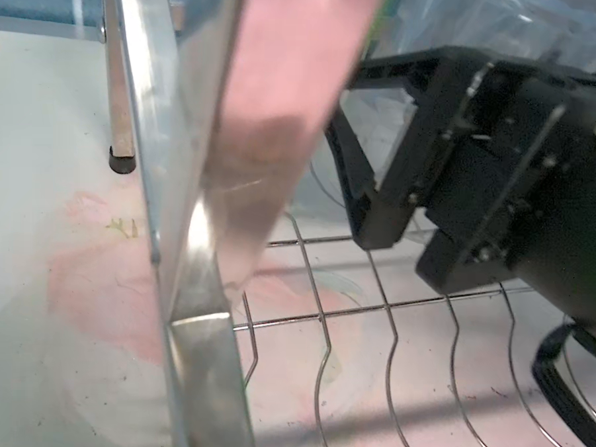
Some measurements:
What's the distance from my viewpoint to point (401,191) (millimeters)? 149 millimeters
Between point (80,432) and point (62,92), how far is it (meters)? 0.202 meters
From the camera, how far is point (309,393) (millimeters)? 230 millimeters
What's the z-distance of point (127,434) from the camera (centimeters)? 18.8 centimeters
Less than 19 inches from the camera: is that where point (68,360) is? yes
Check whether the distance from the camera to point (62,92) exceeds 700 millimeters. no
